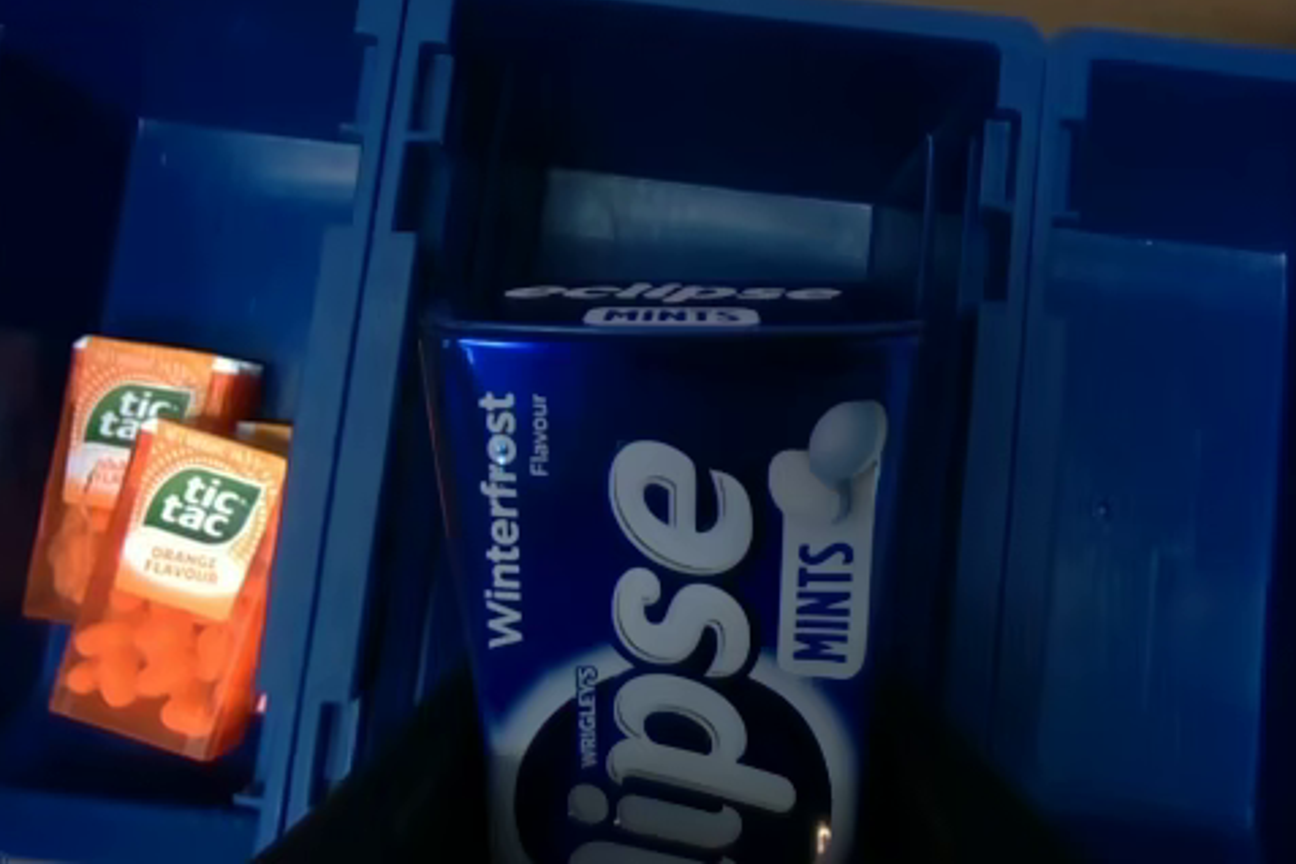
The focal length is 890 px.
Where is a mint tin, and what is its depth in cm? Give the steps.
Pixel: (677, 596)
Edges: (460, 573), (876, 573)
Apparent size = 876 - 460 = 416 px
Physical size ≈ 3.1 cm
Distance = focal length · physical size / apparent size = 890 · 3.1 / 416 = 6.6 cm
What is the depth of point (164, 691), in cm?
17.7
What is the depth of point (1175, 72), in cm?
14.0
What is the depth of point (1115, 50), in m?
0.139
